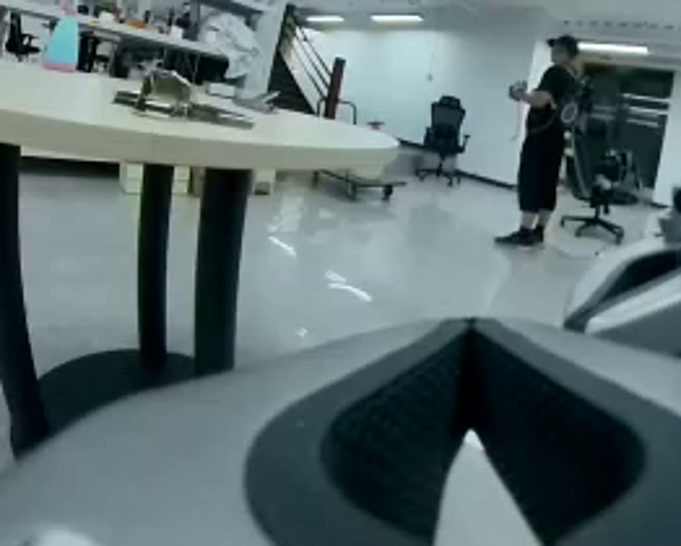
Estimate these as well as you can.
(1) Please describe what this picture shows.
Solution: The picture shows a bright indoor workspace with a pale rounded table, a glossy floor, office chairs, a staircase and someone in dark clothing, with a large grey and black object in the foreground.
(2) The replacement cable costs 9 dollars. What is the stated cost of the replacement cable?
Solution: The replacement cable costs 9 dollars.
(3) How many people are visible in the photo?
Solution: One person
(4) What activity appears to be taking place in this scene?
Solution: An individual appears to be standing and holding a device in an indoor workspace, possibly to operate some equipment.
(5) What is the direct line distance between the person at (544, 141) and pixel (648, 323)? Roughly is fine. Answer in a sentence.
Solution: Pixel (648, 323) lies at a distance from the person at (544, 141) of about 2588 millimeters.
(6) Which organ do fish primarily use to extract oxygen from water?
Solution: The gills
